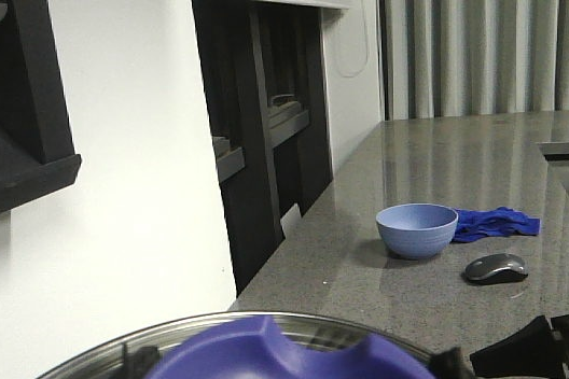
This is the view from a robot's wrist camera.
Would swinging the camera left bring the mouse closer to the middle of the image?
no
If the left and right halves of the photo were swapped, would the part of the blue cloth at (504,221) end up in the right half?
no
